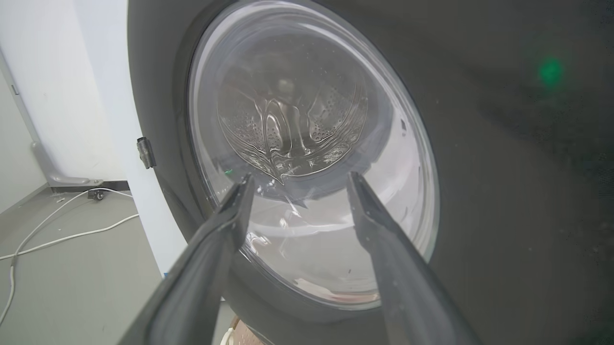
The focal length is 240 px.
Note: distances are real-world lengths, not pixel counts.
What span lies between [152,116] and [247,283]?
267mm

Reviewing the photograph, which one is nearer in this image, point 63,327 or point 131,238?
point 63,327

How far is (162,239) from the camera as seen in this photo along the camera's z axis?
47.4 cm

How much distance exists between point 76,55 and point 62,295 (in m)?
0.779

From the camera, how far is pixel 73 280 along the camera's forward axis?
0.653m

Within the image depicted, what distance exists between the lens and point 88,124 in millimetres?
906

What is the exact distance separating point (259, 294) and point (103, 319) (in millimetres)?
543

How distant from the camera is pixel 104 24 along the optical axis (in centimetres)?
29.6

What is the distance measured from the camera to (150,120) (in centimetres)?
33.0

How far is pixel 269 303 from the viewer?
313 mm

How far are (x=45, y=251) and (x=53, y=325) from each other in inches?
13.12

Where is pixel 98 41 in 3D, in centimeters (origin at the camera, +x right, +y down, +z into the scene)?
(-27.8, -16.9, 30.5)

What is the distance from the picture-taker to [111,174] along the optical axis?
3.333 feet

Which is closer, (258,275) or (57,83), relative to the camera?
(258,275)

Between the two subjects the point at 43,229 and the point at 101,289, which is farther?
the point at 43,229

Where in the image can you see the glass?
(307, 143)

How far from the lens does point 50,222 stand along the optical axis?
0.861 metres

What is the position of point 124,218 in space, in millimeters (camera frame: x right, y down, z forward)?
(-694, 202, 894)
